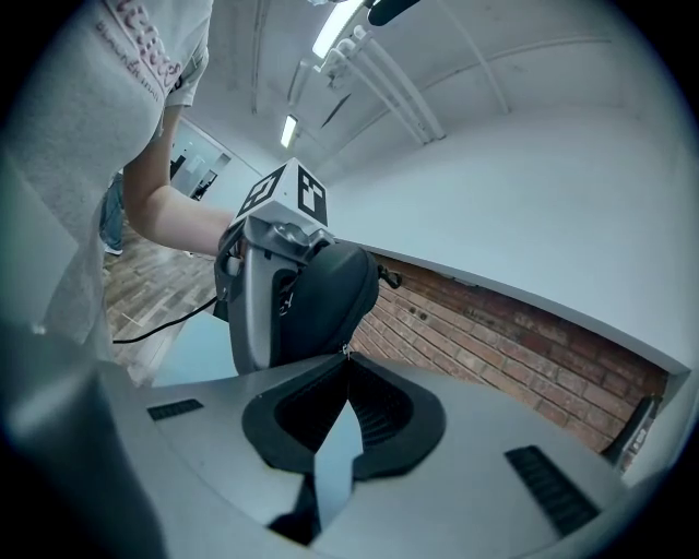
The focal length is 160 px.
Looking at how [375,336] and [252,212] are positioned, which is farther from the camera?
[375,336]

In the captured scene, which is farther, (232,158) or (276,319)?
(232,158)

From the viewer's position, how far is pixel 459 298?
0.648 m

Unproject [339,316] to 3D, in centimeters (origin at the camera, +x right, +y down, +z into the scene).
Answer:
(-0.6, 2.5, 9.6)

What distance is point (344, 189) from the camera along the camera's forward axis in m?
2.174

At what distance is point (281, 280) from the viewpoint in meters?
0.113

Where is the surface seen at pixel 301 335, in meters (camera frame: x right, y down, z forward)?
(-0.029, 0.037, 0.094)

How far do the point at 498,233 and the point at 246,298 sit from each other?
0.856m

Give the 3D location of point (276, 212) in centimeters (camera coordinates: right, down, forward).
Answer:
(-5.4, -4.5, 11.3)

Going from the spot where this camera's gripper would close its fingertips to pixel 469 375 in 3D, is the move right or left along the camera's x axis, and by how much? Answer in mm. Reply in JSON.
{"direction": "right", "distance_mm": 430}

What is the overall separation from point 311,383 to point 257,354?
0.041 m

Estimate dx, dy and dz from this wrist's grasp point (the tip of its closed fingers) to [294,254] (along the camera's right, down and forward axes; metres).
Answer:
(-0.037, -0.068, 0.020)

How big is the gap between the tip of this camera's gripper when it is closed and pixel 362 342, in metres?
0.868

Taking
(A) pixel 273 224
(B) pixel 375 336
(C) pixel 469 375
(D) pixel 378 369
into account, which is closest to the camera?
(D) pixel 378 369

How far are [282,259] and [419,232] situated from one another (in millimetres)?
924

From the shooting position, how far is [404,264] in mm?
977

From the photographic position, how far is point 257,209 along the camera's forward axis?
10.9 cm

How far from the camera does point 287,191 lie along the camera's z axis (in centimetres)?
11.5

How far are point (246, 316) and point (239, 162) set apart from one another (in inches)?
148.10

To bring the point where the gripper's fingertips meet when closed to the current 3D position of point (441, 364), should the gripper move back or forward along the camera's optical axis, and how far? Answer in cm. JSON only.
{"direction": "forward", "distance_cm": 44.5}

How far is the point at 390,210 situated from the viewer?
3.954 feet

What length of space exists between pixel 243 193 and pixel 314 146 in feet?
4.883

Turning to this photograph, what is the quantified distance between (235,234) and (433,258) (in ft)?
2.591

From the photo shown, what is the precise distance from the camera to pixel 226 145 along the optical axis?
2.265 m

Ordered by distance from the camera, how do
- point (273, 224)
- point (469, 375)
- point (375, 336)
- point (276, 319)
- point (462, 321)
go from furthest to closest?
point (375, 336) → point (462, 321) → point (469, 375) → point (273, 224) → point (276, 319)

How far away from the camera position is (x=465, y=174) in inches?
32.29

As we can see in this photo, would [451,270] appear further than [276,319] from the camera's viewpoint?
Yes
